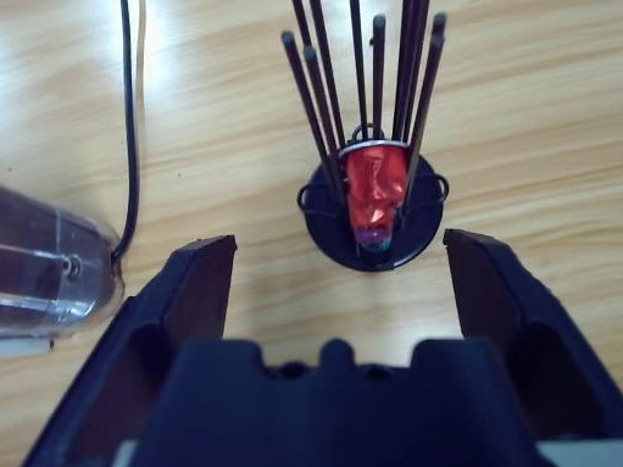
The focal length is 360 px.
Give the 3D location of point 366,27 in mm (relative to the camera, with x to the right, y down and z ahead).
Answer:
(50, -184, 333)

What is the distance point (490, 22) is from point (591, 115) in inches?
4.60

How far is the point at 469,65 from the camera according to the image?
1.011 ft

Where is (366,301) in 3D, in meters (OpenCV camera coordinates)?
(0.043, 0.053, 0.276)

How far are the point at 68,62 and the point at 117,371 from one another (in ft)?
1.36

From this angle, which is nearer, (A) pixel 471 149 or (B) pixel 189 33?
(A) pixel 471 149

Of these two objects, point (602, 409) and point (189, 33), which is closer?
point (602, 409)

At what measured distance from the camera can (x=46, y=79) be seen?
0.38 metres

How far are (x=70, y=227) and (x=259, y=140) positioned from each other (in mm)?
158

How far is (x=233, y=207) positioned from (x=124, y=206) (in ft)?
0.32

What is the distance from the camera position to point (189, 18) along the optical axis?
365 mm

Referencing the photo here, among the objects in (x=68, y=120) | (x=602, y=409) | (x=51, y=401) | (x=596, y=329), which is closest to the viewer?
(x=602, y=409)

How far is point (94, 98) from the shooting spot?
0.36 m

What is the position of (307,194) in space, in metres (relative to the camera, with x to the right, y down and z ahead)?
(-0.003, -0.031, 0.296)

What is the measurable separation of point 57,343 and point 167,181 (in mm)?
162

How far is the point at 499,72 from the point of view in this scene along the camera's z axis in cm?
30.3

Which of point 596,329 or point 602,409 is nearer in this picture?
point 602,409

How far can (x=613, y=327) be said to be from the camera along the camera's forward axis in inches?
9.58

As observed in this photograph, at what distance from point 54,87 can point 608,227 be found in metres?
0.51

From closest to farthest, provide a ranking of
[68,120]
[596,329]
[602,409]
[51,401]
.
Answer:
[602,409]
[596,329]
[51,401]
[68,120]

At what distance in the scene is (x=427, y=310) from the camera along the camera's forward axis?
267 mm

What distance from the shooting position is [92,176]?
1.118 ft

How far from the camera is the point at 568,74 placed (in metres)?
0.29
